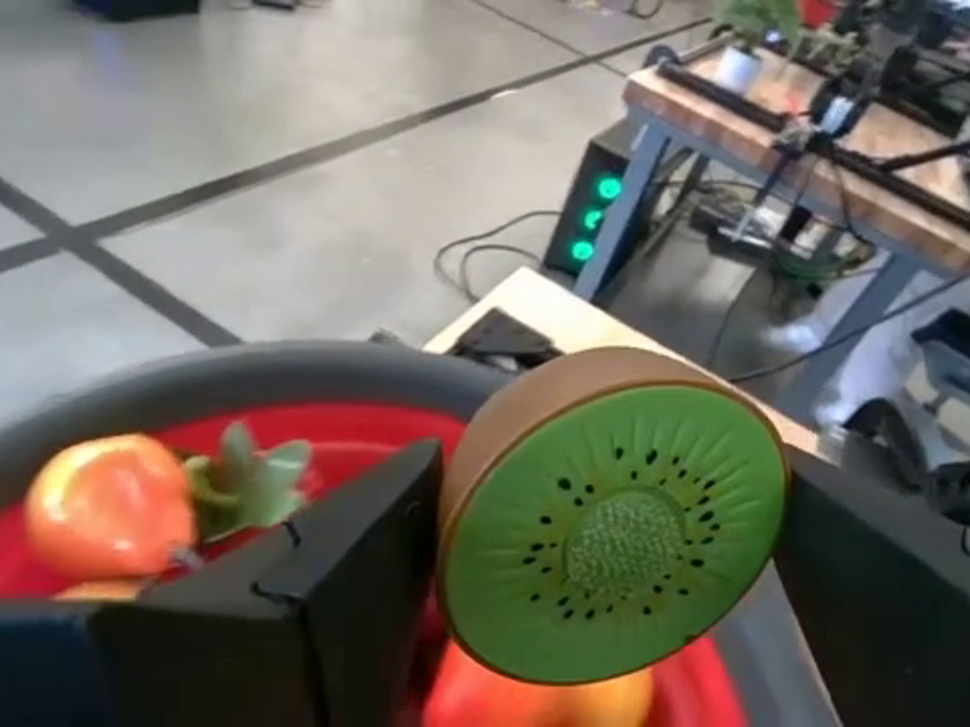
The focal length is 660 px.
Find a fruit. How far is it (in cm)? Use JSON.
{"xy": [110, 511], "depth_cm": 13.6}
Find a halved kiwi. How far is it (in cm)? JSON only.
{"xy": [613, 493], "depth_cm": 8.3}
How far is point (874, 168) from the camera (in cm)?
136.3
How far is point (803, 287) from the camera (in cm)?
254.8
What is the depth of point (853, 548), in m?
0.080
